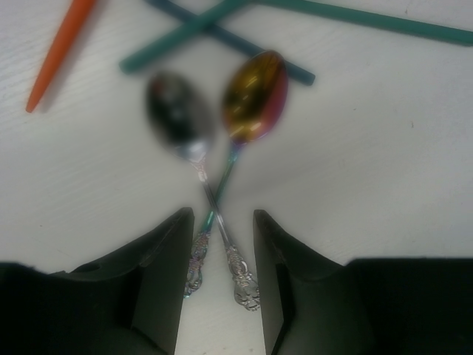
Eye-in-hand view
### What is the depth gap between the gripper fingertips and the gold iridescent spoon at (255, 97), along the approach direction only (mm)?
52

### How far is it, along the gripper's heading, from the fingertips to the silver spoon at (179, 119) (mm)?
42

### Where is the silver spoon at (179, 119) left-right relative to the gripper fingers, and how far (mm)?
24 to the left

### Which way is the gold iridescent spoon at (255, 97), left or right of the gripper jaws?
right

